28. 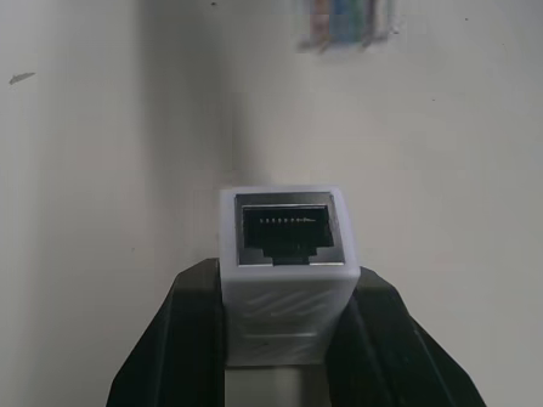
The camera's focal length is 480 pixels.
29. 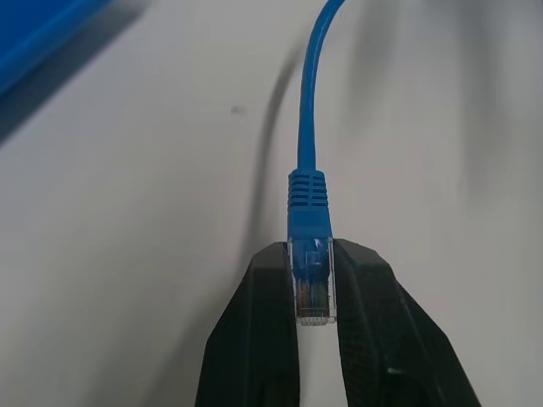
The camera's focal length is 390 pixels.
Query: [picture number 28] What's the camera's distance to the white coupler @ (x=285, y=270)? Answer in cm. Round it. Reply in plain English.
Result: Depth: 7cm.
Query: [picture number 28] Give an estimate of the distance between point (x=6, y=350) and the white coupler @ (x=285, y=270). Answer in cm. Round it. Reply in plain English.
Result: It comes to 6cm.
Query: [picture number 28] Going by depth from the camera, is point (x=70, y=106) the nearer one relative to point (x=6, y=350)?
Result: No
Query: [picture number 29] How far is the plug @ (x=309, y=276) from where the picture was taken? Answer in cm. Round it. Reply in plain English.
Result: 9cm from the camera.
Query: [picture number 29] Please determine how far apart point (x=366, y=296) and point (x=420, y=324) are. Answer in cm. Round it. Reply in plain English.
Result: Approximately 1cm.
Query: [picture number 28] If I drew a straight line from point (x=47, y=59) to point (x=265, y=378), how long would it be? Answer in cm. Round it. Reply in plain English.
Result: Estimated: 11cm.
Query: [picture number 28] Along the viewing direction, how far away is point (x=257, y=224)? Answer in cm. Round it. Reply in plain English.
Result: Approximately 8cm.
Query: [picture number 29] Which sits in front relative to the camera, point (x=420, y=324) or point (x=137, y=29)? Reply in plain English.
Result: That's point (x=420, y=324).
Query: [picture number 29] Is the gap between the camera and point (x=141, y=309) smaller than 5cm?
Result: No
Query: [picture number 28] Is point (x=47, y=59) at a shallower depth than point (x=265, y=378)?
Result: No
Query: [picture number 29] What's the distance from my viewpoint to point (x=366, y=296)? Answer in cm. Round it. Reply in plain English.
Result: The depth is 7cm.
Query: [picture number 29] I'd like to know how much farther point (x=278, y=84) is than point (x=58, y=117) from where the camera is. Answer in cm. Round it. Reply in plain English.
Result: Around 3cm, I think.
